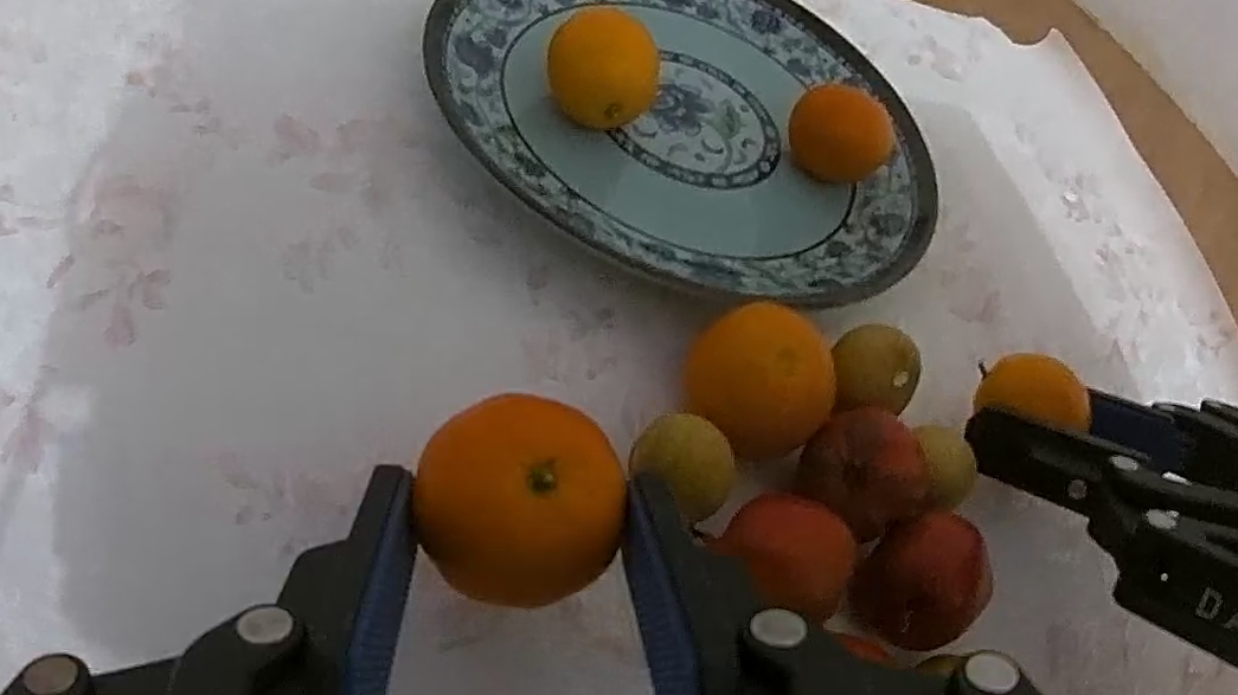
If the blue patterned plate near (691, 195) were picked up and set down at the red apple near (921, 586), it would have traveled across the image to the right.
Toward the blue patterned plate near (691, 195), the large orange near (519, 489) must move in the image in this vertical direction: up.
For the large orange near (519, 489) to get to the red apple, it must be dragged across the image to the right.
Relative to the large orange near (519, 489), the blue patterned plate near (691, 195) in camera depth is farther.
